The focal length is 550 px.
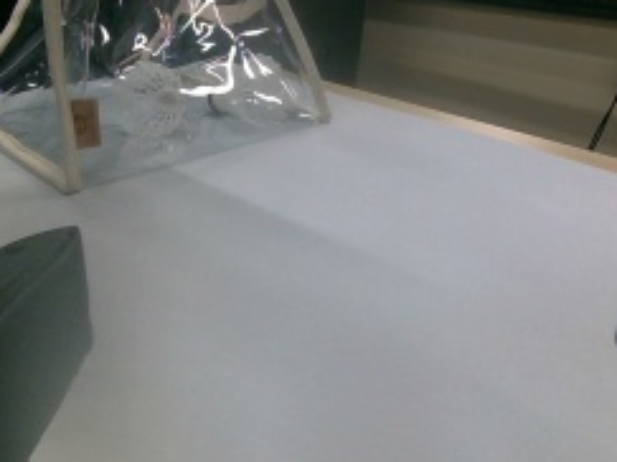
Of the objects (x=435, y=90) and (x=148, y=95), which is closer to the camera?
(x=148, y=95)

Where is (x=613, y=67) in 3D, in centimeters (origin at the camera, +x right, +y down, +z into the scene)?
(59.4, -32.0, 106.1)

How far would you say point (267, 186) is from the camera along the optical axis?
1.231 ft

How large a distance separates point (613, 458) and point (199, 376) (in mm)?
148

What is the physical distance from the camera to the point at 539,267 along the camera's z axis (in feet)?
0.975

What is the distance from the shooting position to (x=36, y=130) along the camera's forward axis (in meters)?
0.392

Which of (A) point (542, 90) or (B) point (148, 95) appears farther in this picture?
(A) point (542, 90)

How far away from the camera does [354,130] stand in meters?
0.489

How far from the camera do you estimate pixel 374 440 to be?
0.630 feet

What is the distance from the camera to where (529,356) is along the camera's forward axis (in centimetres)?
23.4

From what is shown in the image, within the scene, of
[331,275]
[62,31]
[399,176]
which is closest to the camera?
[331,275]

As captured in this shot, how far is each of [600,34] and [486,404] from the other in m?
1.086

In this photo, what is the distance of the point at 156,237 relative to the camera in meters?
0.308

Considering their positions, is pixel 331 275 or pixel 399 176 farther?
pixel 399 176

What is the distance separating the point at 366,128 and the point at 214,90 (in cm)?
14.0

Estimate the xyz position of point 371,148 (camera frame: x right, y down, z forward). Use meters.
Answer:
(0.052, -0.068, 0.451)

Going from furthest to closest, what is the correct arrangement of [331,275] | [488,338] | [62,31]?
1. [62,31]
2. [331,275]
3. [488,338]

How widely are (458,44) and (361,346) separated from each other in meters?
1.192

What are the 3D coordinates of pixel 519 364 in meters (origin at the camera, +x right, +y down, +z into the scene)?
(0.087, 0.055, 0.229)

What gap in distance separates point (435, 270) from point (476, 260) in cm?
2.7

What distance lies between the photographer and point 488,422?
20.1 centimetres

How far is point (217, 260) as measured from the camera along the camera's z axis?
29.0 cm
